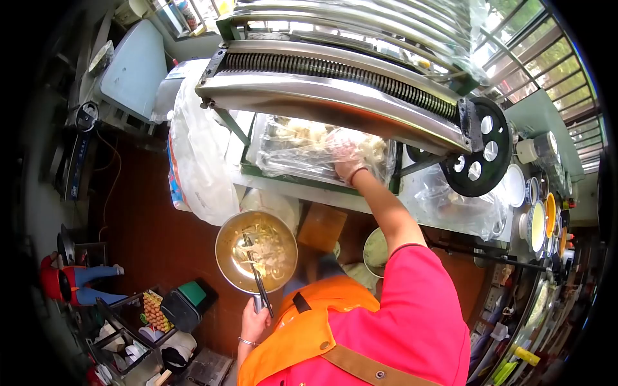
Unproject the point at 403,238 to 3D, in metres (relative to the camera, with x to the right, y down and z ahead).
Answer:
(0.187, 0.089, 0.365)

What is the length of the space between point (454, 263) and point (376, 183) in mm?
1318

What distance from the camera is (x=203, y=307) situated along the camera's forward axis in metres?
1.303

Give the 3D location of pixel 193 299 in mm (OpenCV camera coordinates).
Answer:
(-787, 695, 1015)

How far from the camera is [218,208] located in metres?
0.522

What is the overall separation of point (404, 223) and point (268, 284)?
39.2cm

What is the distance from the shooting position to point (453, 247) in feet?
3.618

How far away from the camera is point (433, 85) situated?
12.30 inches

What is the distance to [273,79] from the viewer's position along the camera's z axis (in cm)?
28.6

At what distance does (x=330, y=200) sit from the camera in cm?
66.2

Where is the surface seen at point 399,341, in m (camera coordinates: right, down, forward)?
(0.097, 0.161, 0.156)

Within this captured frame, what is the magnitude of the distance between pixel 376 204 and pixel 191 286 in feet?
4.308

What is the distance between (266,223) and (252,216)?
45mm

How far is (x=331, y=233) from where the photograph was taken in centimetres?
116.0

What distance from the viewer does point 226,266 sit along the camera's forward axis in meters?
0.472

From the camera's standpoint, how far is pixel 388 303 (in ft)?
0.740
